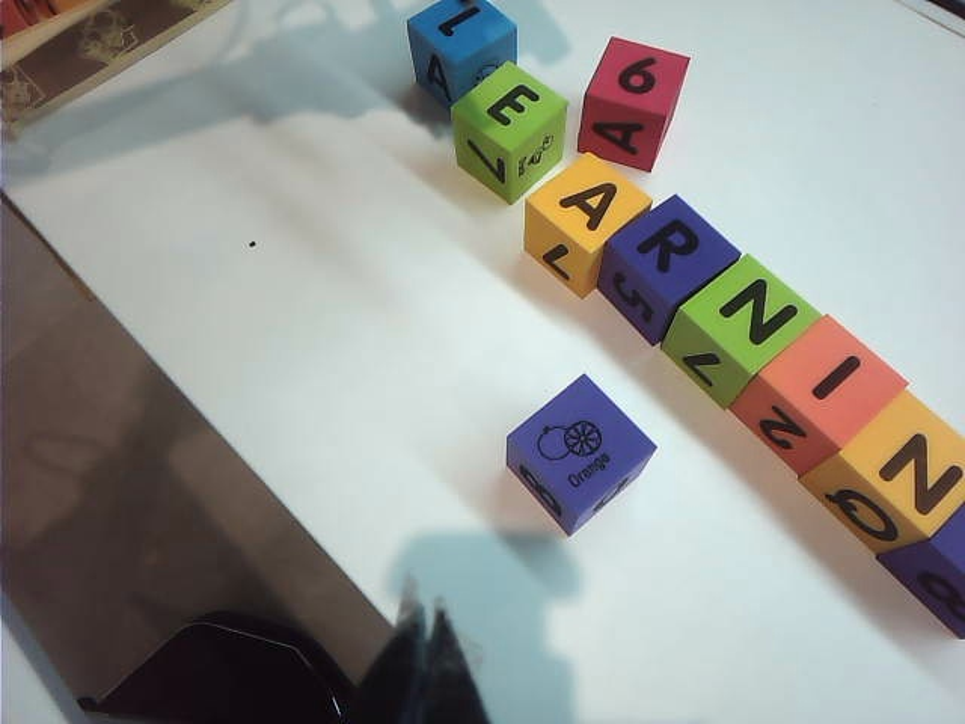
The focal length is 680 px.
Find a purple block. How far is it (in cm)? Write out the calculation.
Pixel: (578, 451)
Edges: (531, 492), (622, 413)
Apparent span = √((622 - 531)² + (492 - 413)²) = 121 px
Physical span ≈ 6.2 cm
Depth = focal length · physical span / apparent span = 680 · 6.2 / 121 = 34.8 cm
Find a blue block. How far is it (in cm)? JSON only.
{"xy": [460, 38], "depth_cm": 43.2}
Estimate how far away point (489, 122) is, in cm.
40.3
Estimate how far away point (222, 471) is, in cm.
114.0
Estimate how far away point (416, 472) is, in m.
0.372
